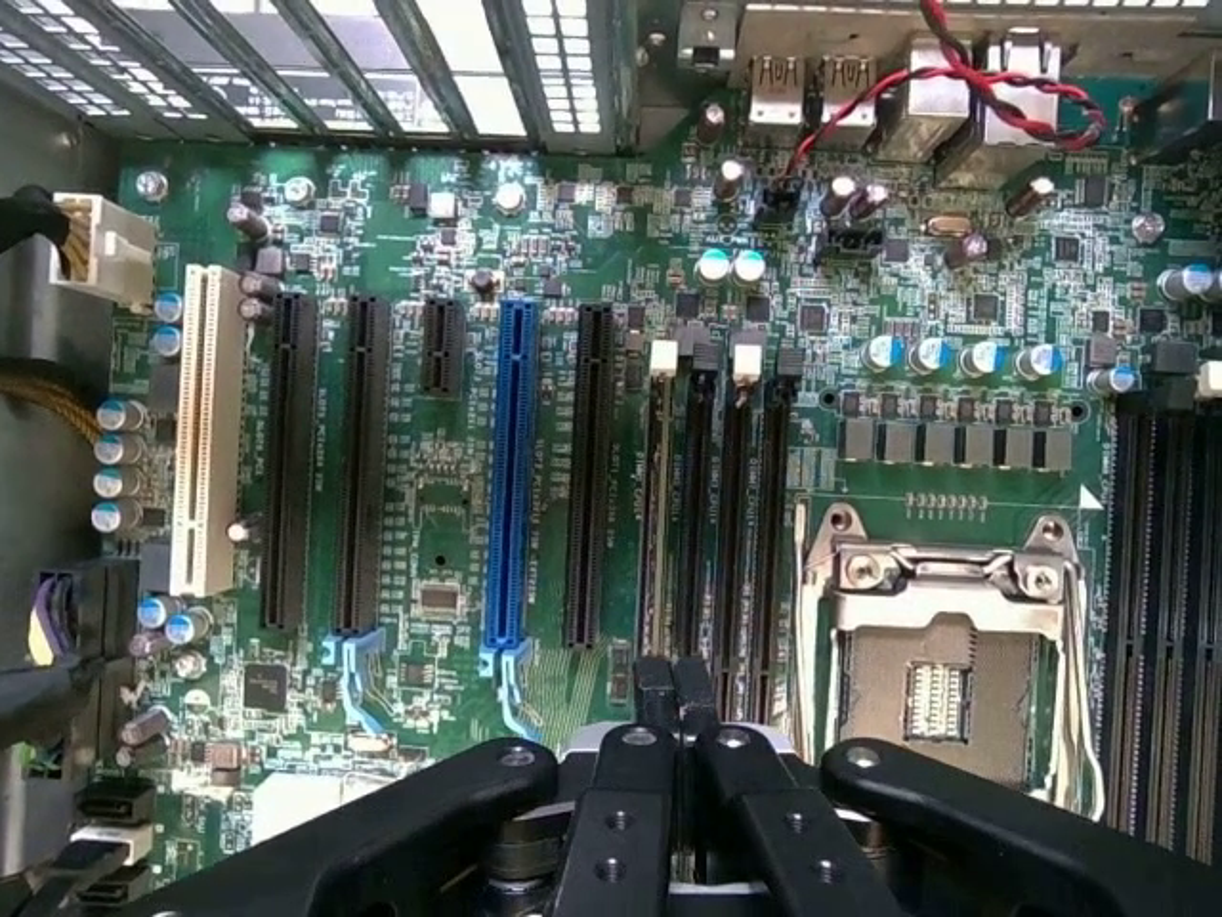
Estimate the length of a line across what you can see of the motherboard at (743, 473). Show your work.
Physical size ≈ 27.1 cm
Opposite edges: (96, 516), (1113, 449)
Apparent size = √((1113 - 96)² + (516 - 449)²) = 1019 px
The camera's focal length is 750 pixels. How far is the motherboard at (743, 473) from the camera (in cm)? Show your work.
Distance from the camera = focal length × physical size / apparent size = 750 × 27.1 / 1019 = 19.9 cm
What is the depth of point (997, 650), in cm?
19.7
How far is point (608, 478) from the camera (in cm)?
20.2
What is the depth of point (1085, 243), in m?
0.199
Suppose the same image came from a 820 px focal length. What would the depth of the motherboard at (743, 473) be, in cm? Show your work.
Distance from the camera = focal length × physical size / apparent size = 820 × 27.1 / 1019 = 21.8 cm
